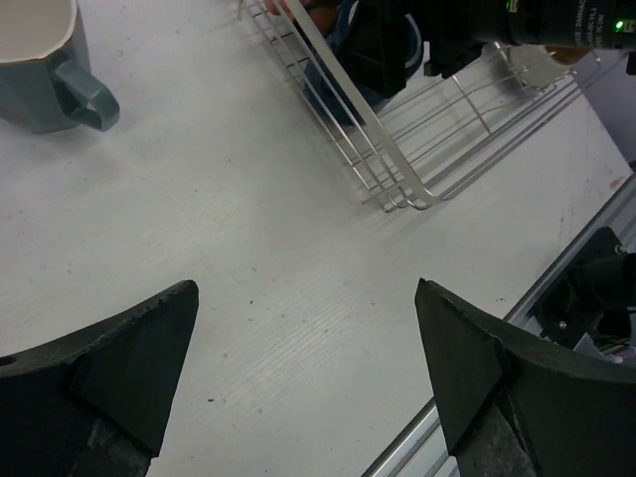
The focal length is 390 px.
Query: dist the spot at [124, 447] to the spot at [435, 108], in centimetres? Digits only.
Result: 47.8
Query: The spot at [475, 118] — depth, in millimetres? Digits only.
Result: 495
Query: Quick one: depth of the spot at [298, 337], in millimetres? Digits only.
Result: 358
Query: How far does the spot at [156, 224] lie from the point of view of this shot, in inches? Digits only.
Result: 13.0
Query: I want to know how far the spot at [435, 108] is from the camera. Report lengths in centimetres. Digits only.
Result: 47.9
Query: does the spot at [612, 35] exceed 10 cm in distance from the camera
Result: Yep.
